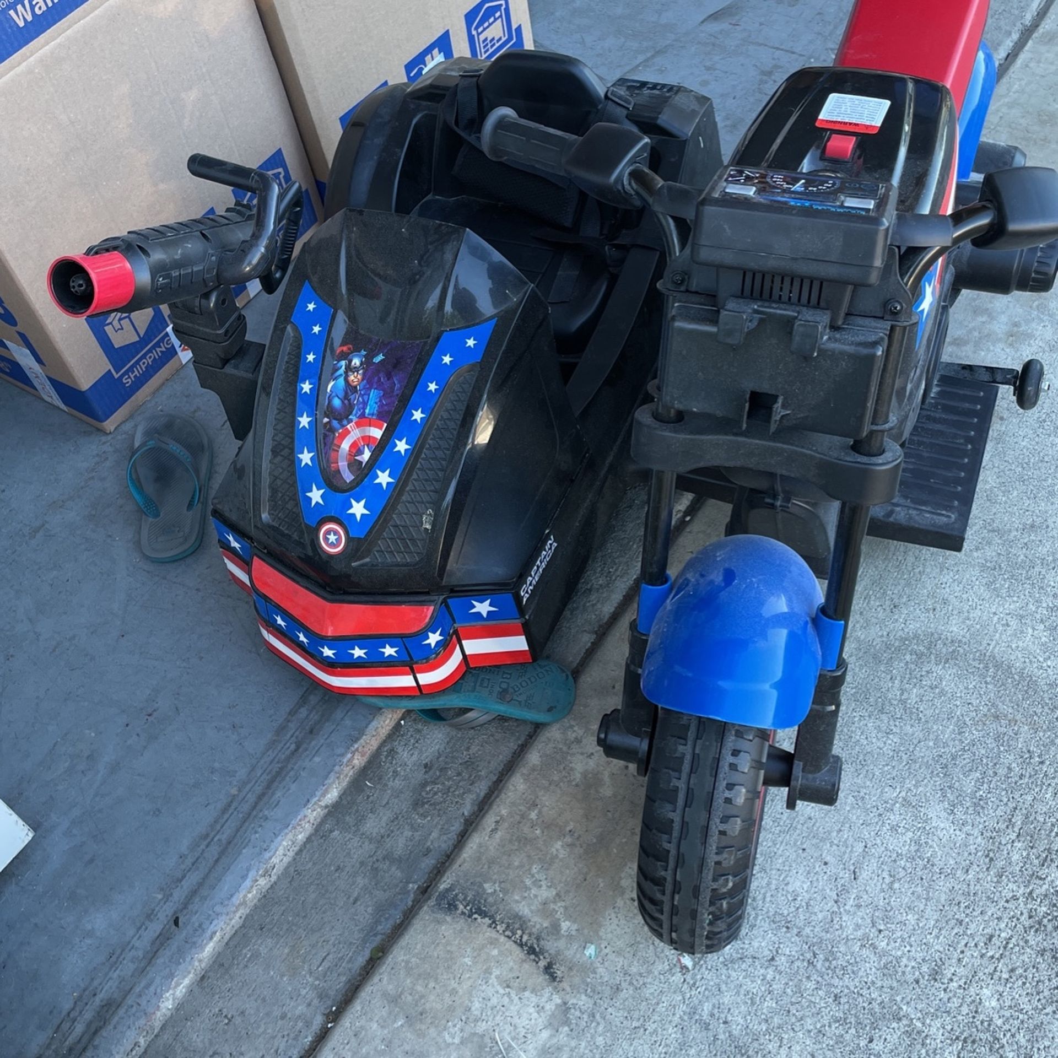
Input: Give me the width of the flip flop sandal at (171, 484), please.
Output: Around 0.3 feet
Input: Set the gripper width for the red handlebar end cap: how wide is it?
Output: Around 0.2 feet
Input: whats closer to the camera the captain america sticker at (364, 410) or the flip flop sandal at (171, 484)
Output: The captain america sticker
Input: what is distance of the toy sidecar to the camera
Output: Around 5.2 feet
